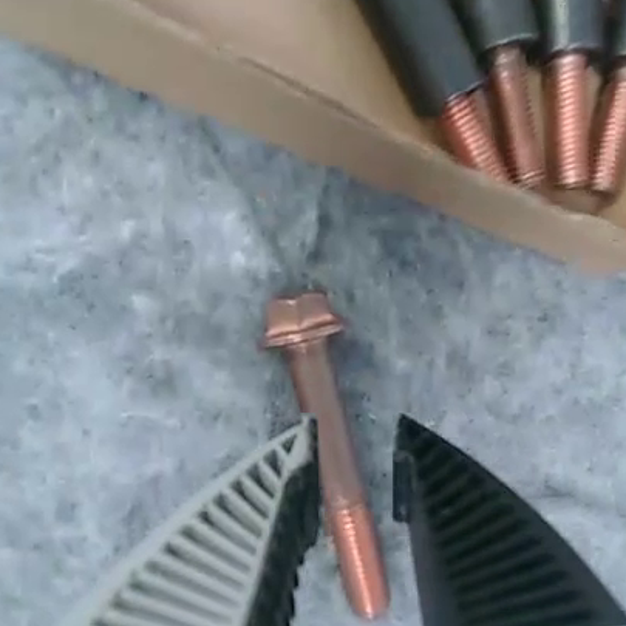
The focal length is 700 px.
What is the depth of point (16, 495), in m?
0.130
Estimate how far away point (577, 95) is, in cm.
14.8
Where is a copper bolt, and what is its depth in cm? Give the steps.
Pixel: (319, 394)
Opposite edges: (296, 296), (352, 609)
Apparent span = sqrt((352 - 296)^2 + (609 - 296)^2) = 318 px
True span: about 6.6 cm
Depth = focal length * true span / apparent span = 700 * 6.6 / 318 = 14.5 cm
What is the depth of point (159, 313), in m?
0.132
